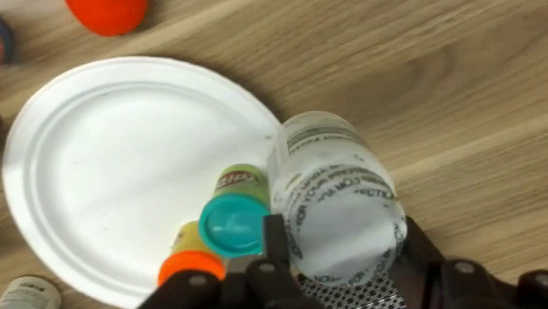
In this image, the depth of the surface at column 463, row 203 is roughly 36.9 centimetres.
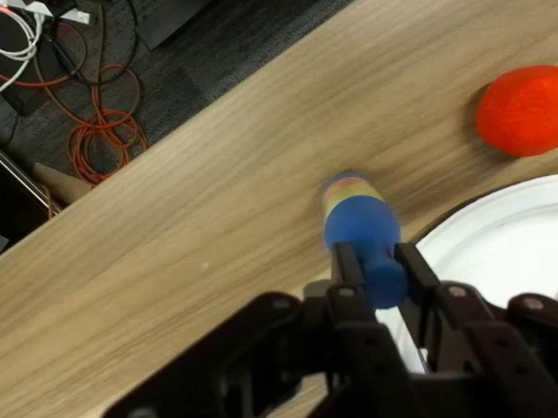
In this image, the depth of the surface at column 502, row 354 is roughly 9.2 centimetres.
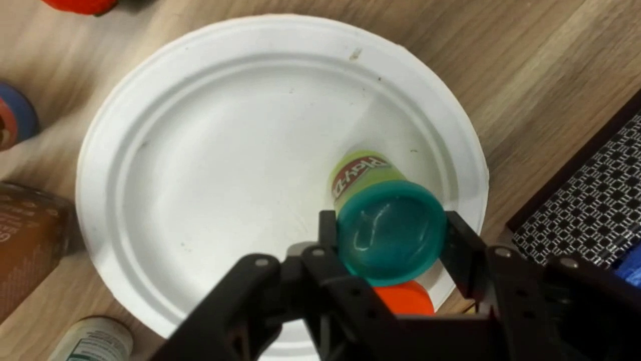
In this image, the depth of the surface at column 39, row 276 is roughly 18.8 centimetres.
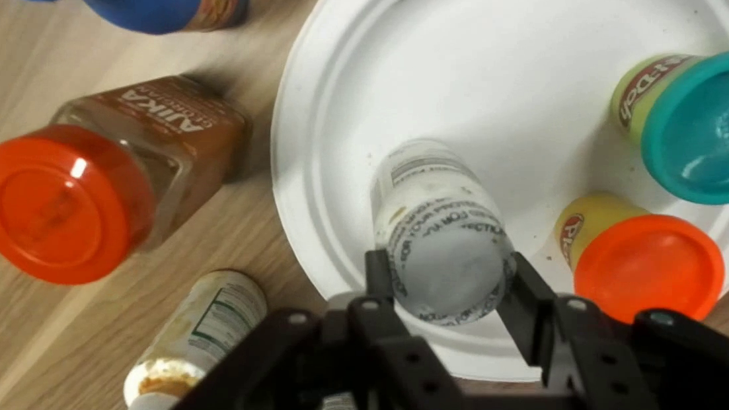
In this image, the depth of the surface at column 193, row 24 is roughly 16.9 centimetres.
